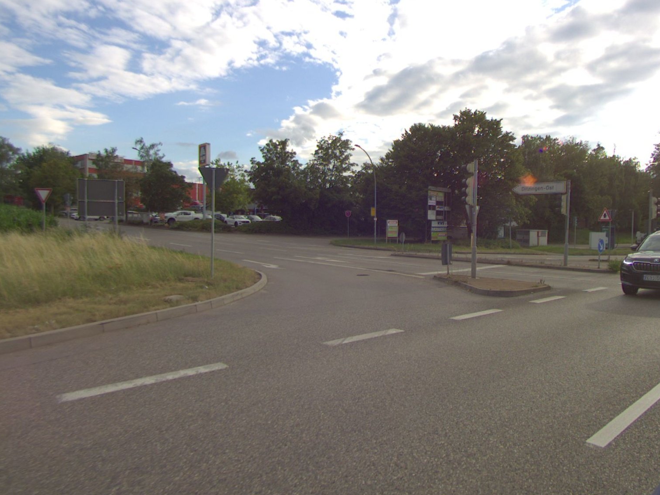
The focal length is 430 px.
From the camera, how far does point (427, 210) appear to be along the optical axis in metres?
44.1

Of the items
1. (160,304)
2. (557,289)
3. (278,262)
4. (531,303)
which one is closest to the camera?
(160,304)

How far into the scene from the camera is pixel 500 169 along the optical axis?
1529 inches

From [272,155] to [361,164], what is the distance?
14.3 metres

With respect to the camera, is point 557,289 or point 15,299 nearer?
point 15,299

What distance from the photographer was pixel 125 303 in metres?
8.60

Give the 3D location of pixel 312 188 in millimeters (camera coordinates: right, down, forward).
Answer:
(-2088, -6896, 52356)

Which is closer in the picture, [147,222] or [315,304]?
[315,304]

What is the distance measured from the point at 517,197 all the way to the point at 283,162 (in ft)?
87.2

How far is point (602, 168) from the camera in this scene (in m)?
66.1

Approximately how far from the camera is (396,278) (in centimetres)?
1453

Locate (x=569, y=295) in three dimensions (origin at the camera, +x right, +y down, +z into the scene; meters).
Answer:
(6.07, 1.16, 10.75)

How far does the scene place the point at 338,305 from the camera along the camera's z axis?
31.0 ft

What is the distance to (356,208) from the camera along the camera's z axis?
56114 millimetres

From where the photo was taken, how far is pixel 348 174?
5543cm

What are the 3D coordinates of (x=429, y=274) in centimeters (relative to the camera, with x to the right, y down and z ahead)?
(375, 96, 1616)

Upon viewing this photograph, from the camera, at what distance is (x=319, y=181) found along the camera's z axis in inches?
2194

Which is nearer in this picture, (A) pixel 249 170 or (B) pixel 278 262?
(B) pixel 278 262

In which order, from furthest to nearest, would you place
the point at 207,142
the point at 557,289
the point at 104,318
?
the point at 207,142 → the point at 557,289 → the point at 104,318

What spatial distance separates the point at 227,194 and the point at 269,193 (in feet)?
60.1

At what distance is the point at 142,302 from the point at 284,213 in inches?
1747

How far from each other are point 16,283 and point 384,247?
26689 mm

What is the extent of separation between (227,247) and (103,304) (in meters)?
22.1
